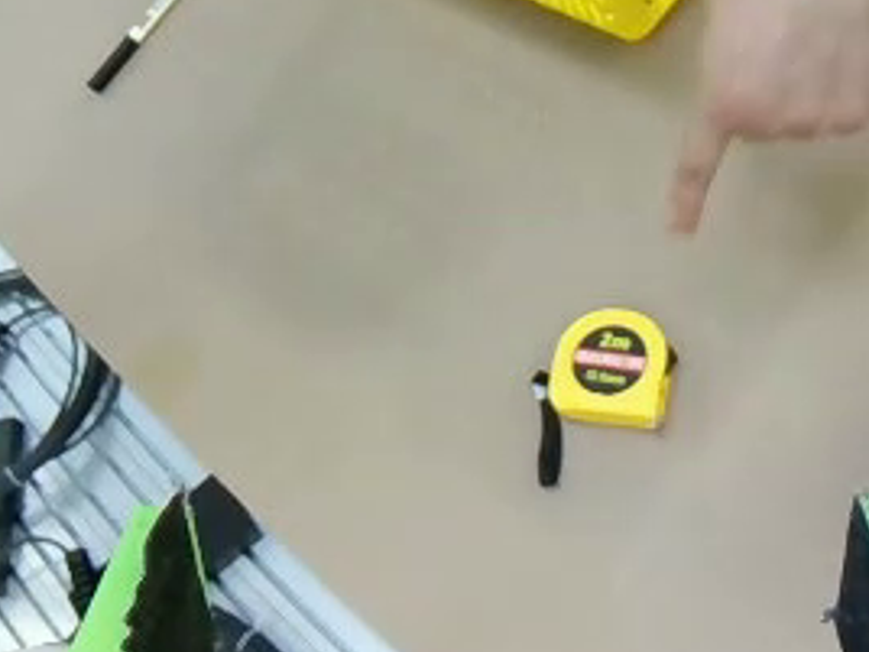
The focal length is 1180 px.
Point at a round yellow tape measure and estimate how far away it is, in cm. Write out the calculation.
Position in the image: (614, 358)
Edge pixels: (544, 413), (670, 346)
Apparent size = √((670 - 544)² + (413 - 346)²) = 143 px
Actual size ≈ 7.2 cm
Depth = focal length · actual size / apparent size = 1180 · 7.2 / 143 = 59.4 cm
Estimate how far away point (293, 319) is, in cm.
68.9
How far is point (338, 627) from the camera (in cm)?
72.1
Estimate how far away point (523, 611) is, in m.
0.546
